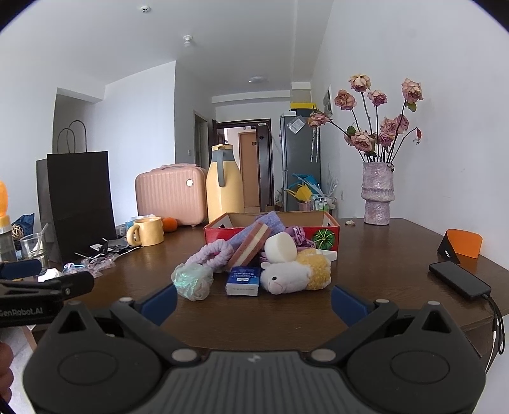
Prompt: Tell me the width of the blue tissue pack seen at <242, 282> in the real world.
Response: Something like 5.3 cm.

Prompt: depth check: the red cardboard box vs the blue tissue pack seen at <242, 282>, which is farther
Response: It's the red cardboard box.

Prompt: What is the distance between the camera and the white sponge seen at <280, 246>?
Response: Its depth is about 41.7 cm.

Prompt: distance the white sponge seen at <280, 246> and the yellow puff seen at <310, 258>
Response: Best guess: 5.9 cm.

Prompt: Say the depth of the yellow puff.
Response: Approximately 38.8 cm.

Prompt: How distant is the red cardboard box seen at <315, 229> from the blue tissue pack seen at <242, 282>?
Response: About 23.9 cm, straight-line.

